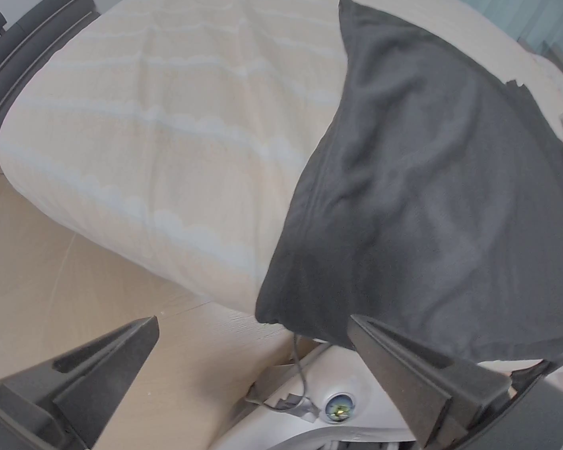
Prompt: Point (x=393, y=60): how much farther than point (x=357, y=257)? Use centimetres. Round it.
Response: 6 centimeters

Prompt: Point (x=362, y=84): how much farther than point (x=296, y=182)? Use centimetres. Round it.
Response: 3 centimeters

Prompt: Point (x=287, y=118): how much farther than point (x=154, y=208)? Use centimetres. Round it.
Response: 2 centimeters

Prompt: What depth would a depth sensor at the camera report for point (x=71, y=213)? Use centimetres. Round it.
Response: 14 centimeters

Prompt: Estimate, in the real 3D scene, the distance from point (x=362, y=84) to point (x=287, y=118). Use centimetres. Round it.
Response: 8 centimeters

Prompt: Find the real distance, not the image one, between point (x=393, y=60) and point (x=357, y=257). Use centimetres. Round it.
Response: 23 centimeters

